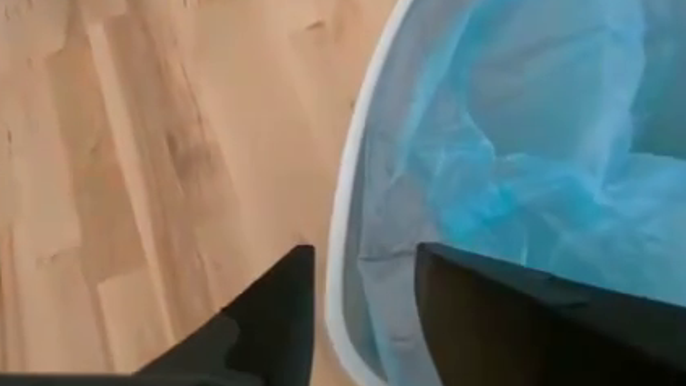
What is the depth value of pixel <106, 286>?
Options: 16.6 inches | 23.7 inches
16.6 inches
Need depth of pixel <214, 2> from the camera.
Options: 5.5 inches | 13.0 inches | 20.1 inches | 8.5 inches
20.1 inches
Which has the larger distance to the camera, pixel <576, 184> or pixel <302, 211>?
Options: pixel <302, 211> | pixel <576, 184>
pixel <302, 211>
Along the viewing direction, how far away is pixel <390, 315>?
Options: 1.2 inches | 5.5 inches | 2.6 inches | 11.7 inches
5.5 inches
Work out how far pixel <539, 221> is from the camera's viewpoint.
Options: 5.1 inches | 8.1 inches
5.1 inches
